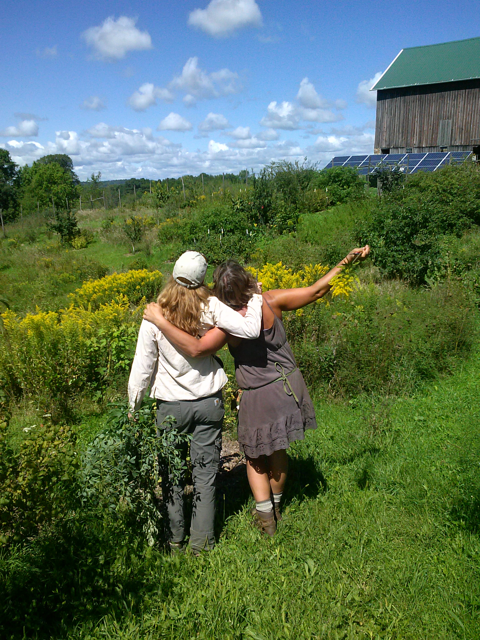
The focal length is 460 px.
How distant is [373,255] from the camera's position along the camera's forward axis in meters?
10.3

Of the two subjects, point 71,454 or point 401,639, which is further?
point 71,454

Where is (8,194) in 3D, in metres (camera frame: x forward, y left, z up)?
(56.09, 28.44, 15.46)

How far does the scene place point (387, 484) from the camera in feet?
11.3

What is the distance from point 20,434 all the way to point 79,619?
261 centimetres

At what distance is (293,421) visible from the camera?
2.83 metres

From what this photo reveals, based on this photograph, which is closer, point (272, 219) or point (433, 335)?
point (433, 335)

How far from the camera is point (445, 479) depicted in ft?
11.0

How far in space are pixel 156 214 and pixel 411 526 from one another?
21.5m

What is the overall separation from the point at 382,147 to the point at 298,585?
28.3m

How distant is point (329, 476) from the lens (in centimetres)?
360

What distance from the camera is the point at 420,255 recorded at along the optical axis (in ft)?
30.0

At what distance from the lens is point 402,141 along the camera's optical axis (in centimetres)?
2628

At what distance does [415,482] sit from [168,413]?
6.44 ft

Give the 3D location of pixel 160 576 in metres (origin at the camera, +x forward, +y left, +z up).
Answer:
(2.53, 0.44, -1.42)

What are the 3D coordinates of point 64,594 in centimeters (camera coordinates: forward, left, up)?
(231, 89, -139)

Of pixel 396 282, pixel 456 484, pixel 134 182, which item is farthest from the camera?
pixel 134 182

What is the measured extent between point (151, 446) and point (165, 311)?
2.52ft

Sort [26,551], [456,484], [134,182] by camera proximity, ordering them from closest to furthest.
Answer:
[26,551] < [456,484] < [134,182]

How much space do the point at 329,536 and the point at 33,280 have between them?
45.6ft

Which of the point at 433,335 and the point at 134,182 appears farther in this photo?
the point at 134,182

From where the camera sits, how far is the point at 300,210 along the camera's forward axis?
16.6m

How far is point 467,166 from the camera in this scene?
1502cm
